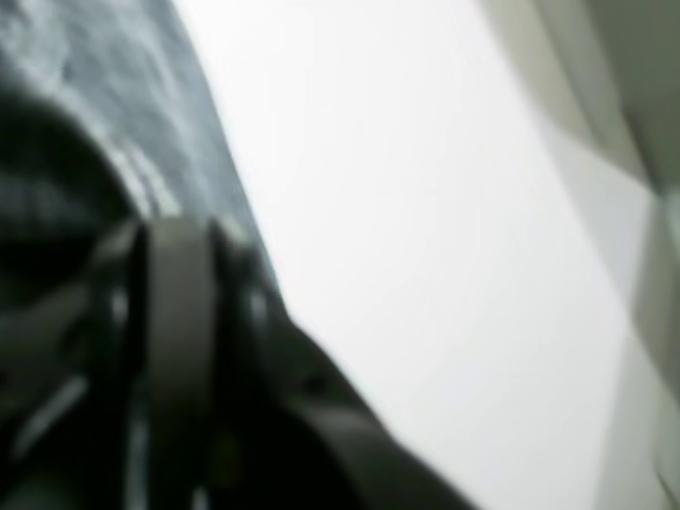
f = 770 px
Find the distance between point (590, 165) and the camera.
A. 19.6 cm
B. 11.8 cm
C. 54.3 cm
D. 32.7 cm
C
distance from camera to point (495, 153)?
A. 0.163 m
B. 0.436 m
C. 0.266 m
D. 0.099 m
B
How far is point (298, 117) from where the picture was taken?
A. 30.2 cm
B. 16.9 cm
A
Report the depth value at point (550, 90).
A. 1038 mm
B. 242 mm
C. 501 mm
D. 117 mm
C
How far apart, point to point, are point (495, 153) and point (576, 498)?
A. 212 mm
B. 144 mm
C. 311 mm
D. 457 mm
A
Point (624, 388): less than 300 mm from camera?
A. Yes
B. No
B
